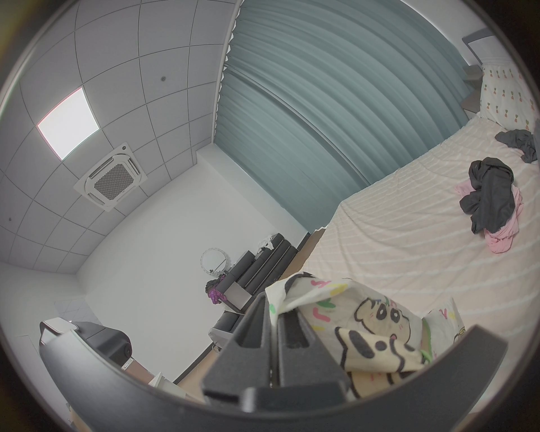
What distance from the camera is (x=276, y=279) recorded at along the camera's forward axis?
2410mm

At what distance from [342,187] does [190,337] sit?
140.01 inches

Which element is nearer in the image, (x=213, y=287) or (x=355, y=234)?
(x=355, y=234)

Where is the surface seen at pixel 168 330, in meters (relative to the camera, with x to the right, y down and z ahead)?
(-1.878, 2.115, 1.898)

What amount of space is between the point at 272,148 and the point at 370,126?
1.373 meters

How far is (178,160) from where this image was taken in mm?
2476

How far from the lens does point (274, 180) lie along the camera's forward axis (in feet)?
8.413

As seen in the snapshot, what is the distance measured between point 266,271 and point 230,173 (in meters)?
1.991

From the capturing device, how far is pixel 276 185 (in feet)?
8.599

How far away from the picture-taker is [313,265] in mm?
1109

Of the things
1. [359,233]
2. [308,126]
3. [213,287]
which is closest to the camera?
[359,233]

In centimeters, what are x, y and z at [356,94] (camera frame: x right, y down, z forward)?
(81.3, -114.0, 98.0)

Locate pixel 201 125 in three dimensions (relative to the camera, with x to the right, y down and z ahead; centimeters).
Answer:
(-125.1, -165.8, 224.8)

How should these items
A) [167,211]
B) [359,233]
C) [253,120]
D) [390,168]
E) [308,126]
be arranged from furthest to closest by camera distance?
1. [167,211]
2. [253,120]
3. [308,126]
4. [390,168]
5. [359,233]

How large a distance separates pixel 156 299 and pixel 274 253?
2.390 meters

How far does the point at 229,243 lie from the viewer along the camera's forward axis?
8.917 ft

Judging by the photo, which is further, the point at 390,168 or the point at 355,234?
the point at 390,168

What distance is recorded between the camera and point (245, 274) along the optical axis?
7.557ft

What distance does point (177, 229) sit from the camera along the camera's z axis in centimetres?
250.4

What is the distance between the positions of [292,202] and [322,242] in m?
1.463

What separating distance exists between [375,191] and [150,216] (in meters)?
3.549

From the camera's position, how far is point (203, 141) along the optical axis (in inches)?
105.12

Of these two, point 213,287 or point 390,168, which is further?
point 213,287
